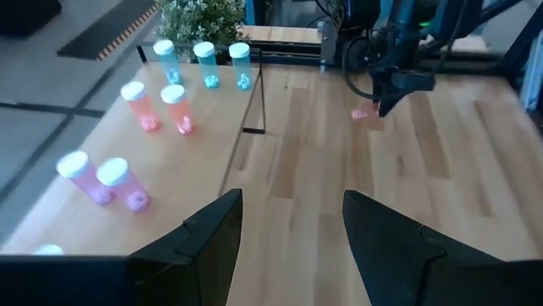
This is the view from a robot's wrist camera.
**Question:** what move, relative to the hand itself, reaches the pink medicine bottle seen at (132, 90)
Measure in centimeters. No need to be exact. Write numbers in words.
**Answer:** Left seventeen centimetres, up two centimetres and forward twenty-three centimetres

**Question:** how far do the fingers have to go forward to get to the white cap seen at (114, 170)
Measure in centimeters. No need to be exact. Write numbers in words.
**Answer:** Thirteen centimetres

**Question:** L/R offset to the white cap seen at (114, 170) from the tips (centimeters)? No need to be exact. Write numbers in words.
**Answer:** Left fifteen centimetres

